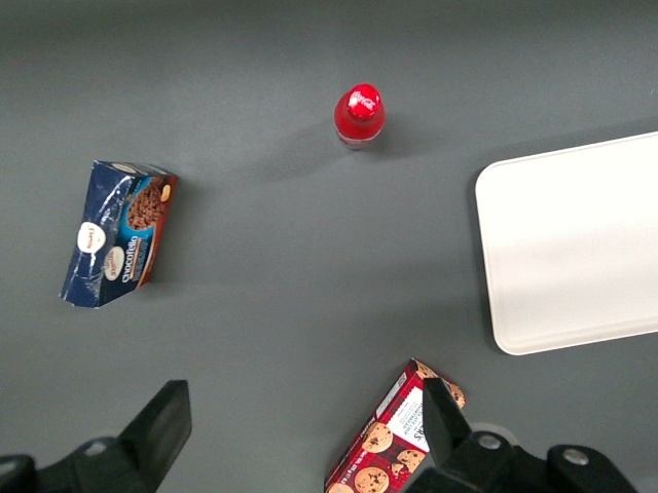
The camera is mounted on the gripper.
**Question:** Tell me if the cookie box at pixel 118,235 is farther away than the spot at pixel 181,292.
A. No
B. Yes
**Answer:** A

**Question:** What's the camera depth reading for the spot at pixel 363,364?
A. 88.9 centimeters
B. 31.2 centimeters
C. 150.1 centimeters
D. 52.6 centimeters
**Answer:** D

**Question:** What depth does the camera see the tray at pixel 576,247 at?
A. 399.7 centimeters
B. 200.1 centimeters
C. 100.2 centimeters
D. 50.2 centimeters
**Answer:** D

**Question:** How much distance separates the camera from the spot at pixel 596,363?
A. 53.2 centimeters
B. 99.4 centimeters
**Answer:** A

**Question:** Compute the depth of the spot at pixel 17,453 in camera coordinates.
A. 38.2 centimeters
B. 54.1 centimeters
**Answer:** B

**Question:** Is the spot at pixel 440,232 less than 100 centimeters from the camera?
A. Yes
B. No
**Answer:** A

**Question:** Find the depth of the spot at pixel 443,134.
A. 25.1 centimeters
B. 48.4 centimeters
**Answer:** B

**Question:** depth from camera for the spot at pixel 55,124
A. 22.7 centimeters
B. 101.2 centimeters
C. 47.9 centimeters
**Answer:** C

